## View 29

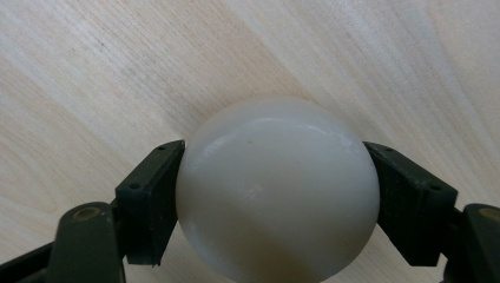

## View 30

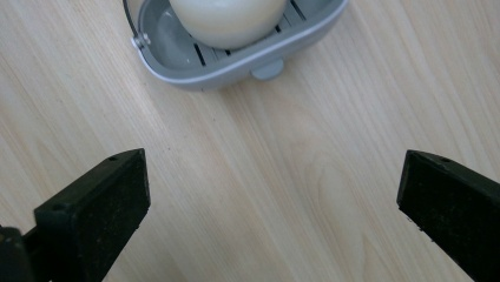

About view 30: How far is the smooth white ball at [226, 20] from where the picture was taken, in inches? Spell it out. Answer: five inches
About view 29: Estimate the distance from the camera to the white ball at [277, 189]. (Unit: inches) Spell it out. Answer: three inches
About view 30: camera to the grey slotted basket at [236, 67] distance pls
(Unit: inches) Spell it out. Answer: five inches
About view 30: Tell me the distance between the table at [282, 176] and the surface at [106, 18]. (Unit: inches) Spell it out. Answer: seven inches
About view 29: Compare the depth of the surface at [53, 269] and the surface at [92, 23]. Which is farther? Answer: the surface at [92, 23]
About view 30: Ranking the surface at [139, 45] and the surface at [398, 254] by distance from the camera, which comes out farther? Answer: the surface at [398, 254]
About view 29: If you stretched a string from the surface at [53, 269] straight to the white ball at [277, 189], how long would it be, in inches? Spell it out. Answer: two inches
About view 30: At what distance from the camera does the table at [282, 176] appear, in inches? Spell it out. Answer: eight inches
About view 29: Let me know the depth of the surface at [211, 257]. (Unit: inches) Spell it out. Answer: three inches
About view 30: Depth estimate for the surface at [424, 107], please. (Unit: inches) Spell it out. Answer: eight inches
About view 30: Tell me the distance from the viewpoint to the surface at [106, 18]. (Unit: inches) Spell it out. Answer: eight inches
